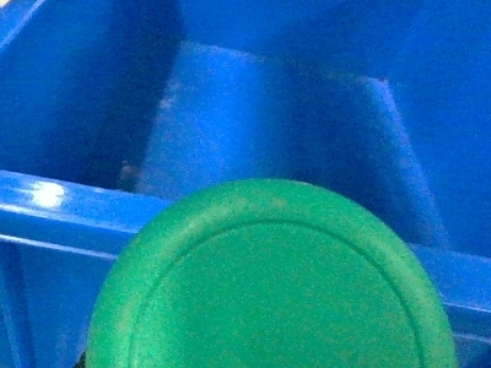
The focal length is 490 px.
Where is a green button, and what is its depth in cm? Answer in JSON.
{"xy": [271, 324], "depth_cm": 6.6}
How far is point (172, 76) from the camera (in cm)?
55.6
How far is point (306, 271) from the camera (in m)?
0.066
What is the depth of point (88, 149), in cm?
42.4
